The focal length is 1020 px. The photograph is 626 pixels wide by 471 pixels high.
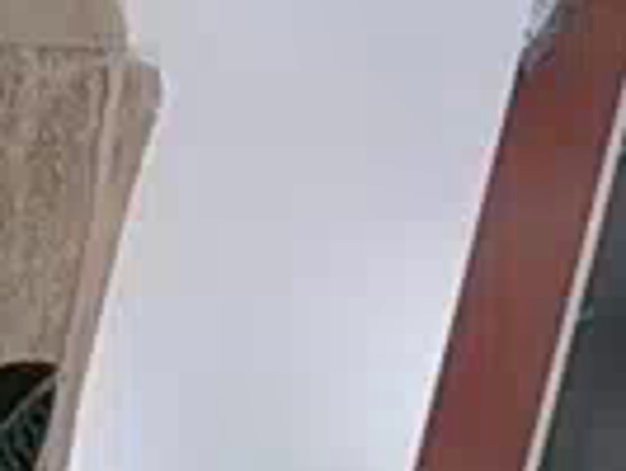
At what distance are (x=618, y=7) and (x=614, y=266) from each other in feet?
3.158

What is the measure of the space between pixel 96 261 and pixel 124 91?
4.7 centimetres

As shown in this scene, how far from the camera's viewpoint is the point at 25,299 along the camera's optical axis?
0.899 ft

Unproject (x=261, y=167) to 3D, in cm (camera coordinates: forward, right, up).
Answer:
(35.1, -1.6, 2.4)

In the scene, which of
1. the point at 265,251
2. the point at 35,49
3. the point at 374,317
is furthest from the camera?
the point at 374,317

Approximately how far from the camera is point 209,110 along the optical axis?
0.323 metres

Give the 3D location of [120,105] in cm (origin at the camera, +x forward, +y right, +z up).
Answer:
(27.4, -4.9, 3.4)

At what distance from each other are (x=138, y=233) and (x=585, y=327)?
305.7 cm

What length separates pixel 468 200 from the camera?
465 millimetres

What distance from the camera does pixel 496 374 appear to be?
2747mm

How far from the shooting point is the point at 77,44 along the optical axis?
258mm

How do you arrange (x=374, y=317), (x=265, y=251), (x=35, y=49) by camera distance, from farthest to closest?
(x=374, y=317)
(x=265, y=251)
(x=35, y=49)

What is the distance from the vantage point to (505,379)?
110.58 inches

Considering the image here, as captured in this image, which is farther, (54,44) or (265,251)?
(265,251)

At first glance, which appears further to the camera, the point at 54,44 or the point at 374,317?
the point at 374,317

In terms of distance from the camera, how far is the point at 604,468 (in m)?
3.776

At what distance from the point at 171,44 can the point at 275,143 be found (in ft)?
0.202

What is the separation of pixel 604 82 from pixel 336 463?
2465 millimetres

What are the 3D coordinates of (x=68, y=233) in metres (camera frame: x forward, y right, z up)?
(0.276, -0.062, 0.002)

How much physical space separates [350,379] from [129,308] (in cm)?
13.6

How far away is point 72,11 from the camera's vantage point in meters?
0.255

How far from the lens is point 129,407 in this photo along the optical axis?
0.338 meters

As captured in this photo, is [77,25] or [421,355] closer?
[77,25]
